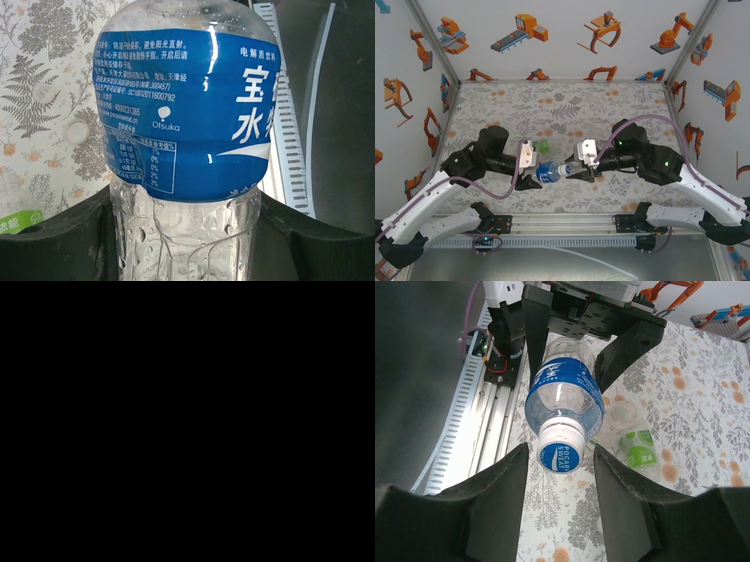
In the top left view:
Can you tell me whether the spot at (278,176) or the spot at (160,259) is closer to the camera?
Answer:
The spot at (160,259).
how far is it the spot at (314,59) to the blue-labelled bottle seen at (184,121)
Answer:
Best guess: 46.1 centimeters.
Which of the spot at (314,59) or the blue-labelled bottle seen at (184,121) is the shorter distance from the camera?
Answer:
Pretty sure it's the blue-labelled bottle seen at (184,121).
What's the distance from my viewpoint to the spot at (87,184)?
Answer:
Its depth is about 39.0 centimeters.
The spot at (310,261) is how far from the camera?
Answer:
I'd say 6.3 centimeters.
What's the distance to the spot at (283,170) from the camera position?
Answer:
Looks like 39.6 centimeters.
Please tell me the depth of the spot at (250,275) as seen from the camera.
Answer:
Estimated at 9.9 centimeters.
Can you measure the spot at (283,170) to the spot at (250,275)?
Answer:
It comes to 32.1 centimeters.
